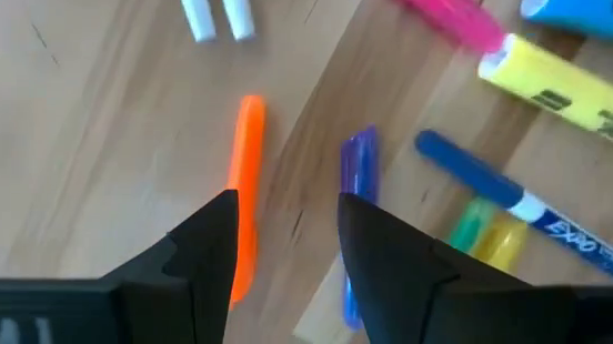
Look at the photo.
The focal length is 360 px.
Which should a helper touch first if told to work through the objects from left to right in this photo, the purple marker seen at [359, 184] or the orange marker seen at [245, 184]?
=> the orange marker
If a cloth were dragged sideways across the view toward the right, which would be the final one it met, the purple marker seen at [359, 184] or the orange marker seen at [245, 184]?
=> the purple marker
